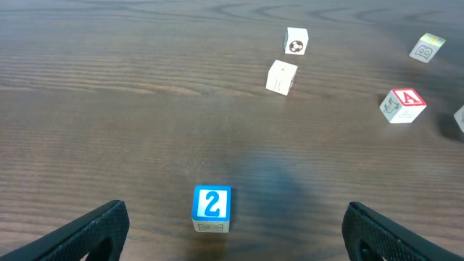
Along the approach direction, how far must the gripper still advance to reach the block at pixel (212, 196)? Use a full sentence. Looking down the gripper's axis, the fingertips are behind the block at pixel (212, 196) by 77 millimetres.
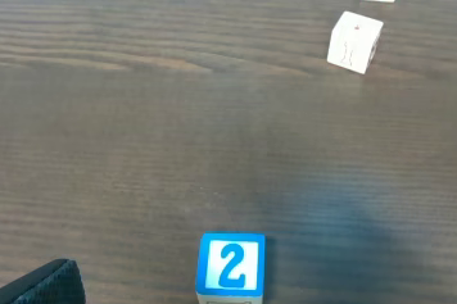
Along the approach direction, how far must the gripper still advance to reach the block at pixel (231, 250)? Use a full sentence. Looking down the gripper's axis, the fingertips are behind the block at pixel (231, 250) by 77 millimetres.
